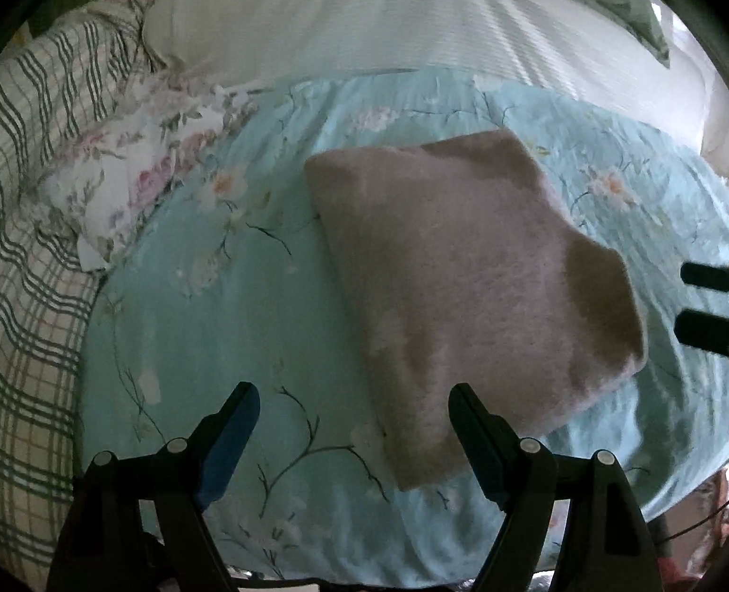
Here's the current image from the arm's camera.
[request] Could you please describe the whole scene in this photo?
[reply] A fuzzy pinkish cloth lies on a light-blue fabric with a floral and branch pattern. Checked fabric and a white floral fabric are on the left, and white fabric runs along the top. Dark gripper fingers reach in from the bottom edge.
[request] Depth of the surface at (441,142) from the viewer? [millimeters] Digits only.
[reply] 300
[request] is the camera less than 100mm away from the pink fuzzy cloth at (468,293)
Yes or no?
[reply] no
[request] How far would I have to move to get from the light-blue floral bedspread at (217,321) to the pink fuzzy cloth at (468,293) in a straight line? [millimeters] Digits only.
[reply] 225
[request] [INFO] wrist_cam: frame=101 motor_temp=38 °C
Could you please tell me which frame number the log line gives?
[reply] The log line gives frame 101.
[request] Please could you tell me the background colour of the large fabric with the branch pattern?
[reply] It is light blue.
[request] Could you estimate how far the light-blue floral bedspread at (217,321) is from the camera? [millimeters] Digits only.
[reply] 257
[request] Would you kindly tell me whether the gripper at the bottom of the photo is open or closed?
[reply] The gripper is open.
